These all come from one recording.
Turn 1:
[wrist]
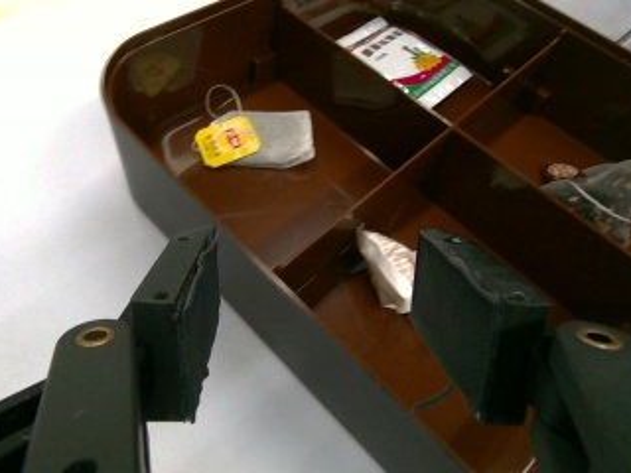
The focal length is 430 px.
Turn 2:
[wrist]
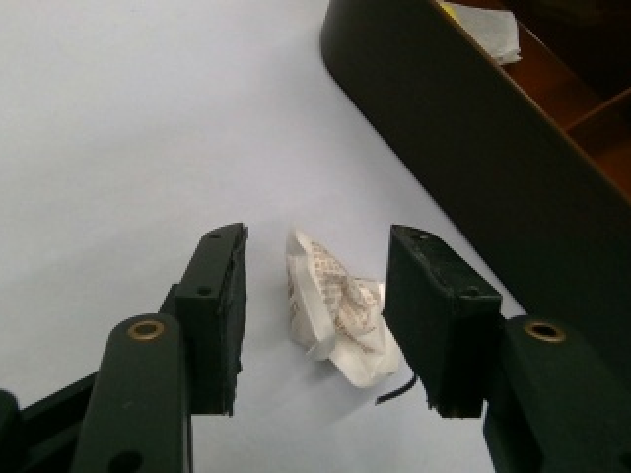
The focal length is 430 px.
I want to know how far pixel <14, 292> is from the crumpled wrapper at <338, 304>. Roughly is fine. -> 11cm
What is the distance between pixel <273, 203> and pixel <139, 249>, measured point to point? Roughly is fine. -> 5cm
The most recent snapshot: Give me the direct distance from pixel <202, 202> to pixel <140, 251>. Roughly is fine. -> 3cm
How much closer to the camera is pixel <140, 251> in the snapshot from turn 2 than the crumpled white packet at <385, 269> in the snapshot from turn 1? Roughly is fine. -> 4cm
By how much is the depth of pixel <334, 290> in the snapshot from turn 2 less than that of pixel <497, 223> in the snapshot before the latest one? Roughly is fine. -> 8cm
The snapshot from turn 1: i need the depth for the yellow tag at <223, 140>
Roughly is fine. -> 23cm
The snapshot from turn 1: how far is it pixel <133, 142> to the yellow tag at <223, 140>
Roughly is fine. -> 7cm
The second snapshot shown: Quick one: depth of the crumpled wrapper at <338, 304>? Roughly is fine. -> 14cm
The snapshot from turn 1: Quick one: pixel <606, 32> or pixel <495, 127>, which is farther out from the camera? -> pixel <606, 32>
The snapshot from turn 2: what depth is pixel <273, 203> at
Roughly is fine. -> 17cm
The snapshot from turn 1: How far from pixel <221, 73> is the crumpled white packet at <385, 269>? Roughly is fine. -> 15cm
